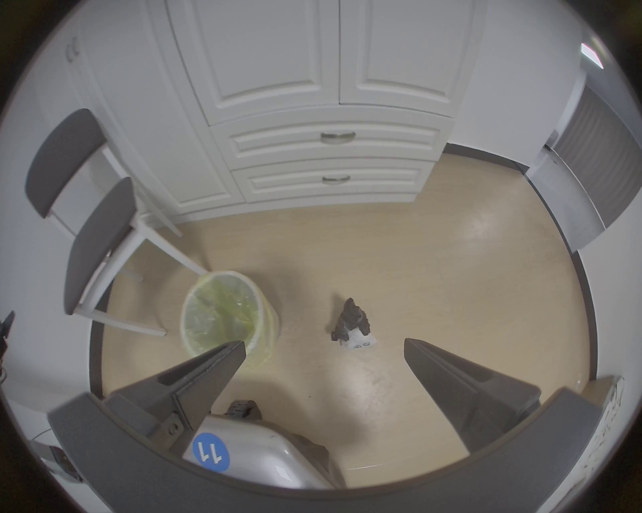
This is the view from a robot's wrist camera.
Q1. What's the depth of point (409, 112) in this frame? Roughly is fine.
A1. 397 millimeters

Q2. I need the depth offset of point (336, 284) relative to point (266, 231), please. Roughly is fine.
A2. -120 millimeters

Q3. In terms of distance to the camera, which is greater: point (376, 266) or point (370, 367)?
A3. point (376, 266)

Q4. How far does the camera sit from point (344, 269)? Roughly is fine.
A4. 654 millimeters

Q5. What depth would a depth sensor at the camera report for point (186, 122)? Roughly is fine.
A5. 365 millimeters

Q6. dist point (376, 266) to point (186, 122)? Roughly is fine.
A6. 828 millimeters

